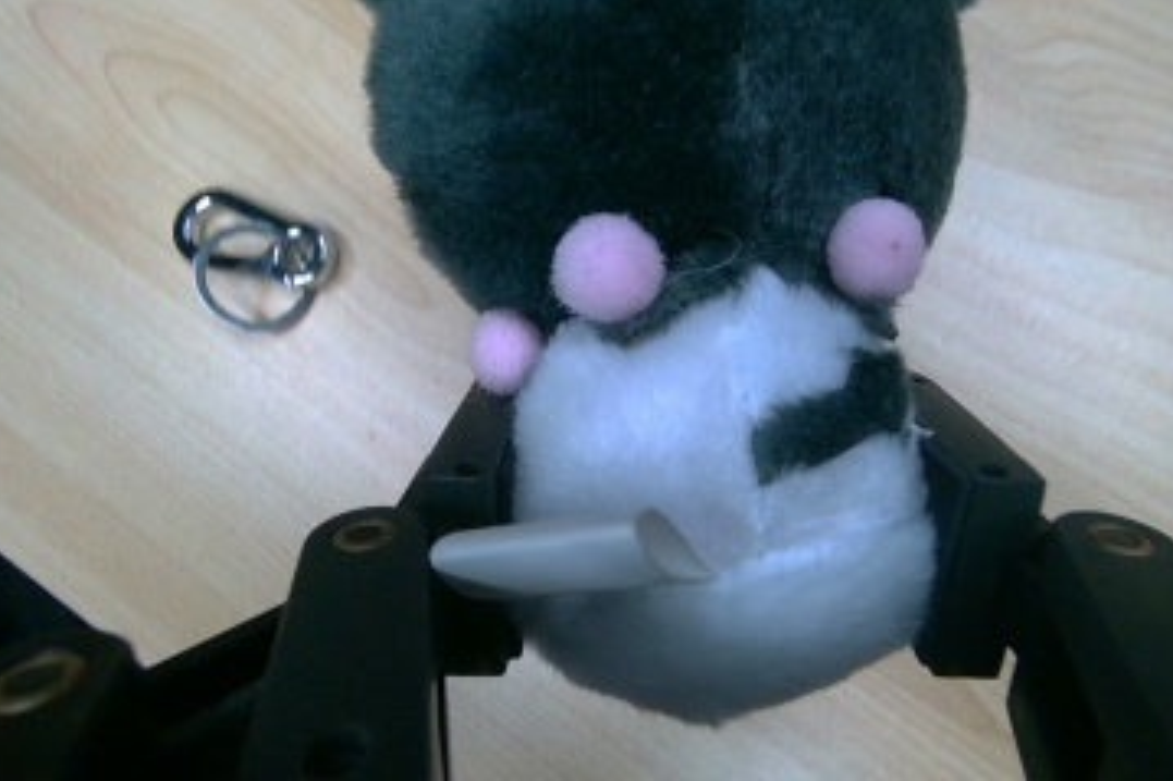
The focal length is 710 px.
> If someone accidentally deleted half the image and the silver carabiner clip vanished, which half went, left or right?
Left
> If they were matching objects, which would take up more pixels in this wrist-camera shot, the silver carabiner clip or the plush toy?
The plush toy
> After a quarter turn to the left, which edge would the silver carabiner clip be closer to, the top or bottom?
Bottom
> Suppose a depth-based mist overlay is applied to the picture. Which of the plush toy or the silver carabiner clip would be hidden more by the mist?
The silver carabiner clip
